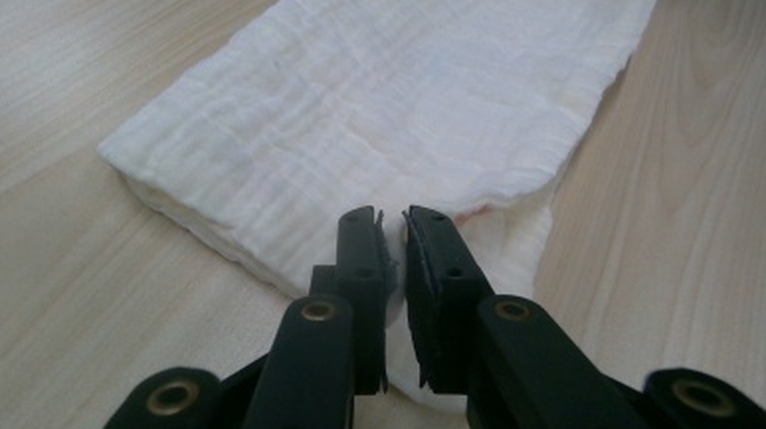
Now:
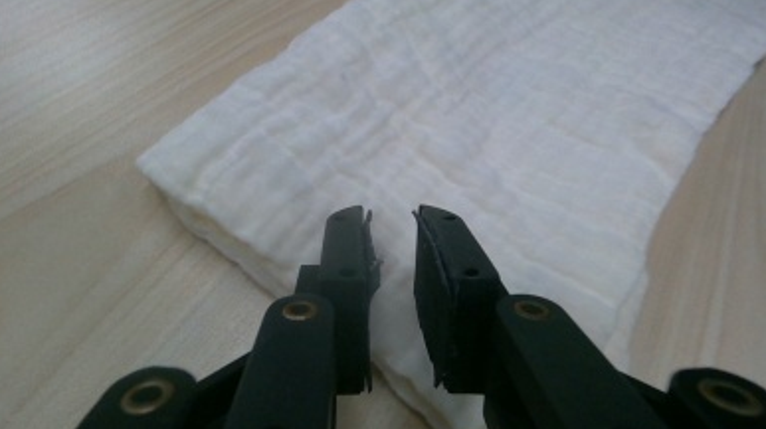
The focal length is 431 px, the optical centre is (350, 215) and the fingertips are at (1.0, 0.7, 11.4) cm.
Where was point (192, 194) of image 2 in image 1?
[144, 171]
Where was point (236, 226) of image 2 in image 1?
[183, 195]
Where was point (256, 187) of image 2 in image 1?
[199, 161]
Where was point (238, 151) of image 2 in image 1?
[183, 132]
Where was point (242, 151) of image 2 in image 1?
[187, 132]
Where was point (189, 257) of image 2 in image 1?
[147, 228]
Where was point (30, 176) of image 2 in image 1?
[4, 169]
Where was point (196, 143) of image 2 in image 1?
[148, 128]
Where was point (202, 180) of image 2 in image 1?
[152, 159]
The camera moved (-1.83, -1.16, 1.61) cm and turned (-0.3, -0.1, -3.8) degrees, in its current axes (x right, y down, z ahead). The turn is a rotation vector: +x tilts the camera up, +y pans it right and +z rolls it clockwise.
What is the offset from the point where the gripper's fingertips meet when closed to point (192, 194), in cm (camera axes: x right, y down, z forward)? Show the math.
In image 1: (144, 171)
Lens distortion: small
Corrected for the turn = (144, 171) rotated by (0.3, 0.1, 3.8) degrees = (148, 155)
Shift in x = 148 - 192 = -44 px
Pixels from centre = 148 - 350 = -202 px
Depth = (focal length * move right - pixels from centre * move ahead) / shift = (431 * (-1.83) - (-202) * 1.61) / (-44) = (-788.73 - (-325.22)) / (-44) = -463.51 / (-44) = 10.5 cm
Right of the camera = (x - centre x) * depth / focal length = (192 - 350) * 10.5 / 431 = -3.8 cm
Down from the camera = (y - centre y) * depth / focal length = (194 - 215) * 10.5 / 431 = -0.5 cm
From the fingertips = (right, down, depth) - fingertips = (-3.8, -0.5, 10.5) - (1.0, 0.7, 11.4) = (-4.8, -1.2, -0.9) cm
Between the fingers? maybe
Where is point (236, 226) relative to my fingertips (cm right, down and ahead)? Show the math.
In image 1: (183, 195)
Lens distortion: small
Corrected for the turn = (183, 195) rotated by (0.3, 0.1, 3.8) degrees = (186, 182)
Shift in x = 186 - 236 = -50 px
Pixels from centre = 186 - 350 = -164 px
Depth = (focal length * move right - pixels from centre * move ahead) / shift = (431 * (-1.83) - (-164) * 1.61) / (-50) = (-788.73 - (-264.04)) / (-50) = -524.69 / (-50) = 10.5 cm
Right of the camera = (x - centre x) * depth / focal length = (236 - 350) * 10.5 / 431 = -2.8 cm
Down from the camera = (y - centre y) * depth / focal length = (226 - 215) * 10.5 / 431 = 0.3 cm
From the fingertips = (right, down, depth) - fingertips = (-2.8, 0.3, 10.5) - (1.0, 0.7, 11.4) = (-3.8, -0.4, -0.9) cm
Between the fingers? maybe
